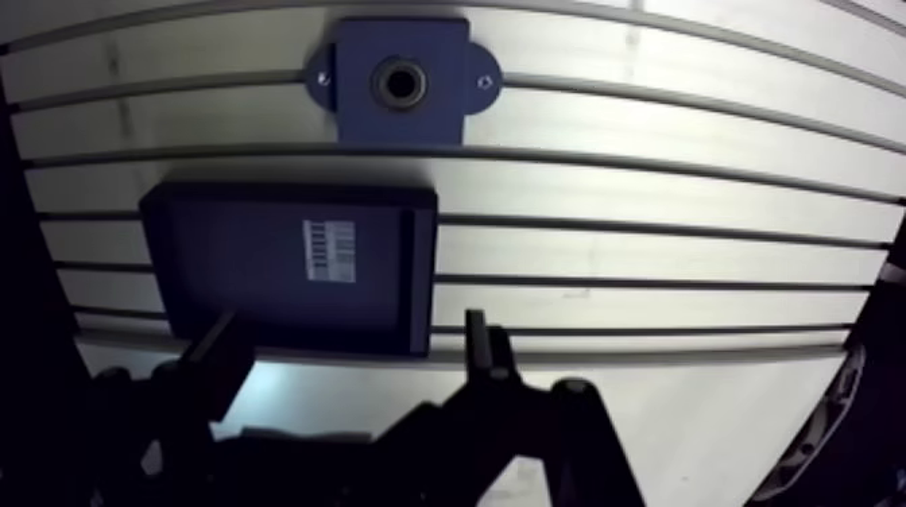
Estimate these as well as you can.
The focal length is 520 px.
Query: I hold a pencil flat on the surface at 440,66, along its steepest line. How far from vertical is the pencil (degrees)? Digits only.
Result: 88
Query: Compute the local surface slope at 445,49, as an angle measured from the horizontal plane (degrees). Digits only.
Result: 2
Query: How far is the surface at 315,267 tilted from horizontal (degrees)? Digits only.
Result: 1
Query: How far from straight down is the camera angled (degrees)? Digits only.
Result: 32
